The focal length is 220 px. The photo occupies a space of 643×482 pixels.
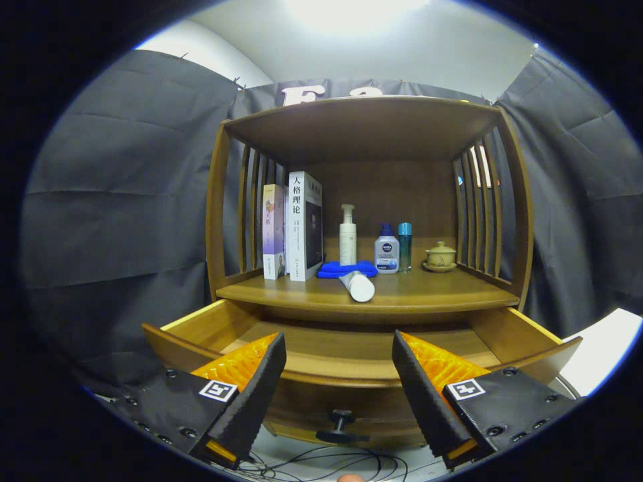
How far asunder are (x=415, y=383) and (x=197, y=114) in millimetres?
1464

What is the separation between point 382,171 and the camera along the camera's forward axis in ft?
2.052

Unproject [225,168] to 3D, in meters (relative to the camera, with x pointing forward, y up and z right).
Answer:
(0.393, 0.169, -0.197)

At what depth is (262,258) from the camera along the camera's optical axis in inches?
20.55

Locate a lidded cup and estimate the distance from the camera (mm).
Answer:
[441, 256], 477 mm

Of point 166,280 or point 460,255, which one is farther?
point 166,280

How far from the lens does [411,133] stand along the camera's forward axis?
416mm

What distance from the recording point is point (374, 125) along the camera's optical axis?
39.9 centimetres

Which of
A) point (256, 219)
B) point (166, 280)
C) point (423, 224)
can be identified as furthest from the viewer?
point (166, 280)

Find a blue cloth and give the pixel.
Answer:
(347, 269)

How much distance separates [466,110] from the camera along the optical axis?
0.268m

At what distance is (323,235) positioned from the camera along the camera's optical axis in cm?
66.7

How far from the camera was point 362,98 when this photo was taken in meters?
0.302

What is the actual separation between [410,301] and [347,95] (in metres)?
1.489

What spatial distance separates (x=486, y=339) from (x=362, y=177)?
1.941 feet

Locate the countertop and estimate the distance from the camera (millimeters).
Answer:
(431, 292), 331 millimeters

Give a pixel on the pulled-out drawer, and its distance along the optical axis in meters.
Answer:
[350,352], 0.334 meters

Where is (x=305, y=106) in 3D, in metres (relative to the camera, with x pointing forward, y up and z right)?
(0.332, 0.283, -0.037)

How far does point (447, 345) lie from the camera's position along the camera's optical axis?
308 mm

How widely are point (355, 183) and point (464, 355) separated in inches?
23.24

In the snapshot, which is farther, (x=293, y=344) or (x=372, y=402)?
(x=293, y=344)
